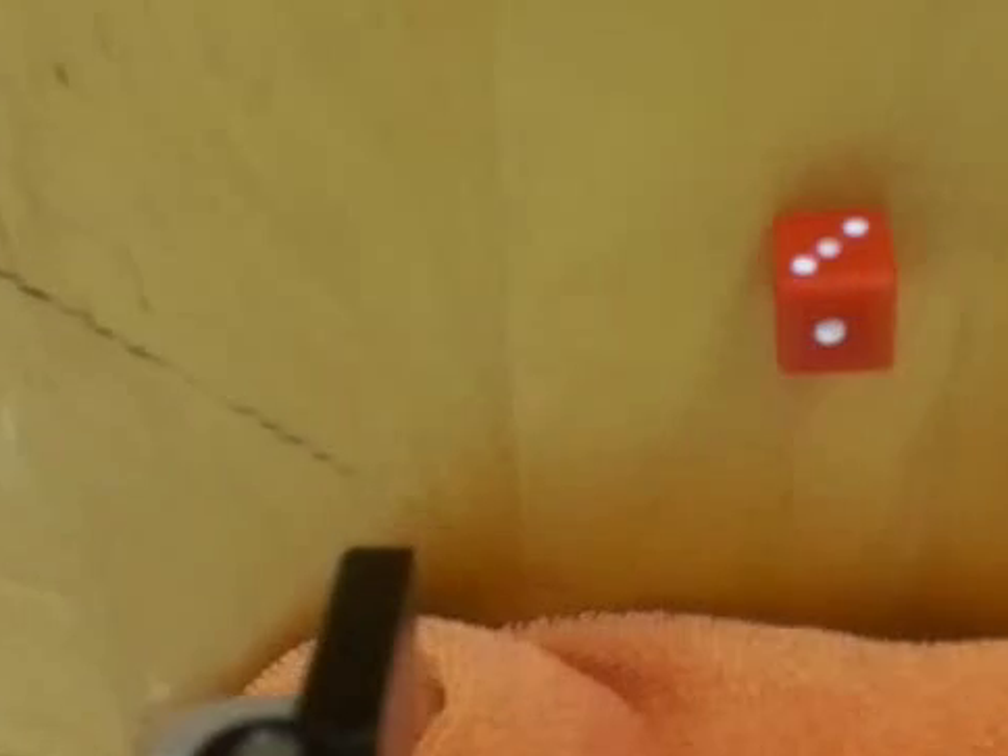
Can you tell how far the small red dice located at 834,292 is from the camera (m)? about 0.20 metres
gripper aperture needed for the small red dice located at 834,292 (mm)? about 16 millimetres
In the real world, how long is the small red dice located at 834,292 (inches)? about 1 inch
